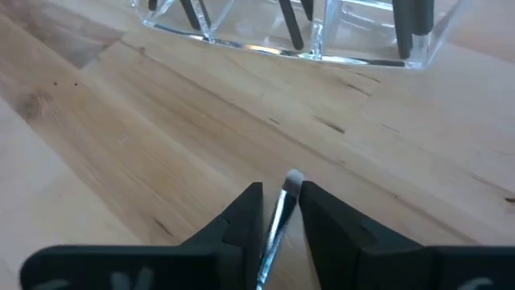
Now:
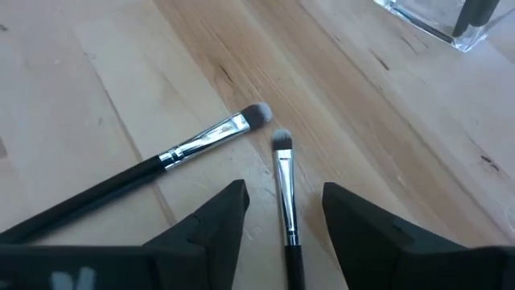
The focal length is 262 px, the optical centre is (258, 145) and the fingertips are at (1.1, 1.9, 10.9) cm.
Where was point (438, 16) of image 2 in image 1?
[375, 43]
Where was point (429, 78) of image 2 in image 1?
[395, 121]
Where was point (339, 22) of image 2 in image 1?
[272, 101]
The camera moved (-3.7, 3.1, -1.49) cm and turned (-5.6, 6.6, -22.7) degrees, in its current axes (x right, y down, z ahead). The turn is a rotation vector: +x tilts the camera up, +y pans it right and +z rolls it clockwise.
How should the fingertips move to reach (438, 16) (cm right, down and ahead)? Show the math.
Match in image 1: (375, 43)
Lens distortion: small
With the camera's turn undone = (375, 43) rotated by (5.6, -6.6, 22.7) degrees = (378, 66)
Shift in x = 378 - 438 = -60 px
Pixels from centre = 378 - 258 = 120 px
Depth = (focal length * move right - pixels from centre * move ahead) / shift = (262 * (-3.7) - 120 * (-1.49)) / (-60) = (-969.4 - (-178.8)) / (-60) = -790.6 / (-60) = 13.2 cm
Right of the camera ~ 9.2 cm
Down from the camera ~ -6.6 cm
Offset = (right, down, depth) - fingertips = (9.2, -6.6, 13.2) - (1.1, 1.9, 10.9) = (8.1, -8.5, 2.3) cm
Would the fingertips close on that exact spot? no
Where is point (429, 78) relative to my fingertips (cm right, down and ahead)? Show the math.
Match in image 1: (395, 121)
Lens distortion: small
With the camera's turn undone = (395, 121) rotated by (5.6, -6.6, 22.7) degrees = (363, 144)
Shift in x = 363 - 429 = -66 px
Pixels from centre = 363 - 258 = 105 px
Depth = (focal length * move right - pixels from centre * move ahead) / shift = (262 * (-3.7) - 105 * (-1.49)) / (-66) = (-969.4 - (-156.45)) / (-66) = -812.95 / (-66) = 12.3 cm
Right of the camera = (x - centre x) * depth / focal length = (429 - 258) * 12.3 / 262 = 8.0 cm
Down from the camera = (y - centre y) * depth / focal length = (78 - 145) * 12.3 / 262 = -3.1 cm
Offset = (right, down, depth) - fingertips = (8.0, -3.1, 12.3) - (1.1, 1.9, 10.9) = (6.9, -5.0, 1.4) cm
Would the fingertips close on that exact spot? no
